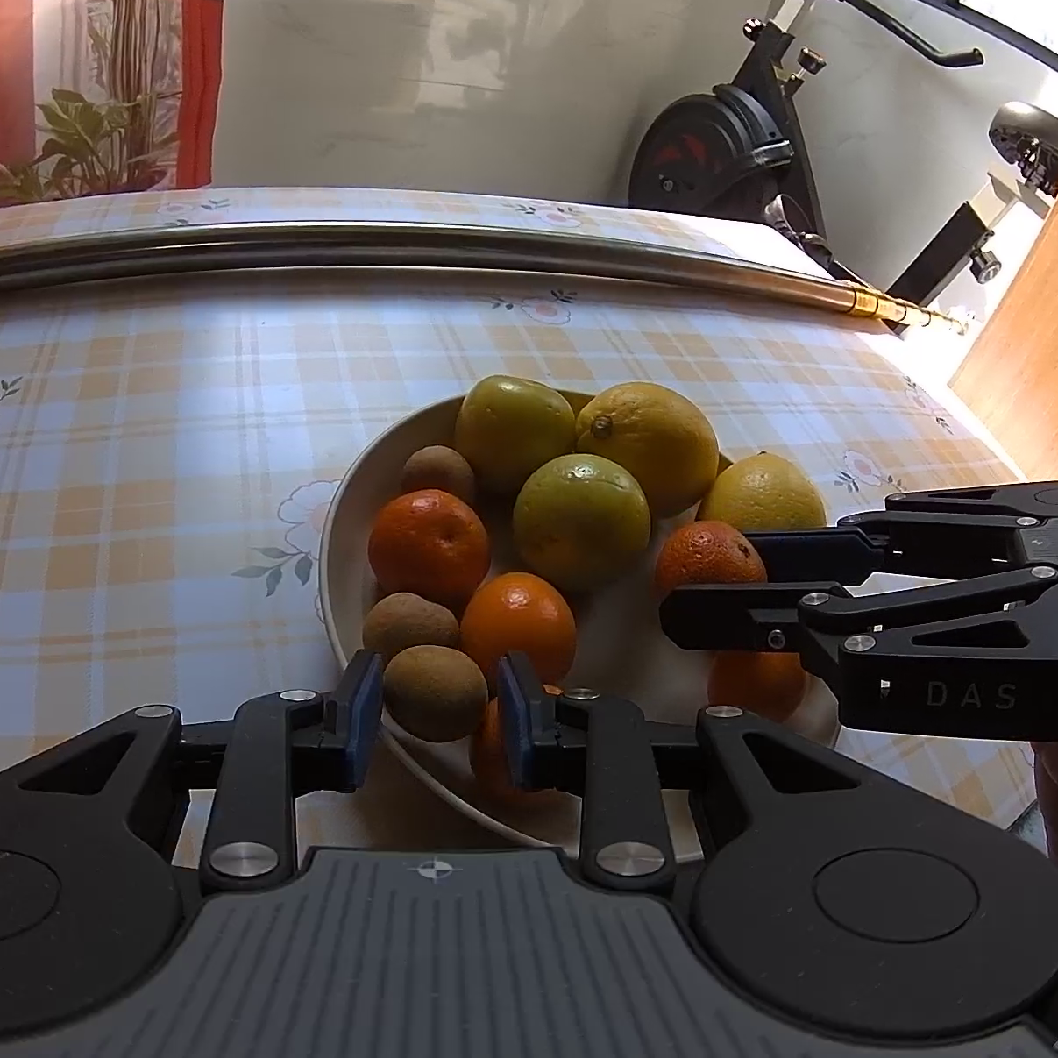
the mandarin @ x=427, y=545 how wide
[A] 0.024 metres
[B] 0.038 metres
[B] 0.038 metres
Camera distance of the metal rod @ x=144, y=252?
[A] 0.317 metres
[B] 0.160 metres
[A] 0.317 metres
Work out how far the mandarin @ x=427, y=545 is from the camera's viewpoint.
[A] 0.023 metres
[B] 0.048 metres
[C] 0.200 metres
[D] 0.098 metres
[C] 0.200 metres
